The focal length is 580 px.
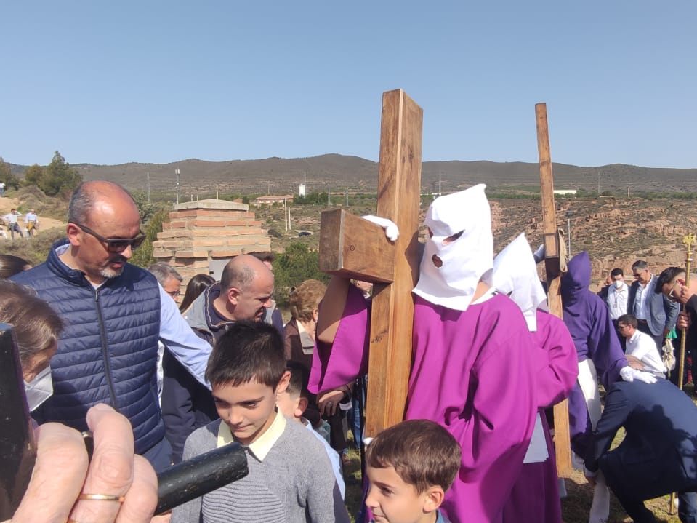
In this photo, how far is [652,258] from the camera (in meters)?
22.5

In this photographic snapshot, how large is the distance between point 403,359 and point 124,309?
140 centimetres

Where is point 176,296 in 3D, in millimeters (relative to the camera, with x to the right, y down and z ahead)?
(-1871, 382, 6539)

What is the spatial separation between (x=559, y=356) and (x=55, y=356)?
234 cm

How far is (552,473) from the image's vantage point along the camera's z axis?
2.60m

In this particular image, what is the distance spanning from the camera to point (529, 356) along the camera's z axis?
2.19 m

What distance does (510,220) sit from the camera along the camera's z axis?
2674cm

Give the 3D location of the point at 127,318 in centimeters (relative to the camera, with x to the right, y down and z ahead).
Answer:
(-101, 26, 276)

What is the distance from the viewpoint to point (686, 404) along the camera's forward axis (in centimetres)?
328

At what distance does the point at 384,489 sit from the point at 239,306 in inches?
70.4

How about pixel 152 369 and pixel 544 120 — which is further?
pixel 544 120

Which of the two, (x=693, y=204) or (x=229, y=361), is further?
(x=693, y=204)

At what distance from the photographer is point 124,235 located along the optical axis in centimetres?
261

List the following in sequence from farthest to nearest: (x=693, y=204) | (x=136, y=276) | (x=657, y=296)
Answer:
(x=693, y=204) > (x=657, y=296) > (x=136, y=276)

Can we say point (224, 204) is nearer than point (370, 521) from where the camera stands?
No

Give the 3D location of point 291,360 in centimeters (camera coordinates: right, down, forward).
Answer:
(-35, 61, 364)

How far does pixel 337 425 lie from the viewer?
484cm

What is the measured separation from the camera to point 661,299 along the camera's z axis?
727cm

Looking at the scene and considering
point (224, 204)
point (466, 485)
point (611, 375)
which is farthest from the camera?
point (224, 204)

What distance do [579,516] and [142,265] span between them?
1095cm

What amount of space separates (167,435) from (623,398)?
2.69 metres

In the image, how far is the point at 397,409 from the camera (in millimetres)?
2084

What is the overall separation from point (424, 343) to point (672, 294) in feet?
16.0
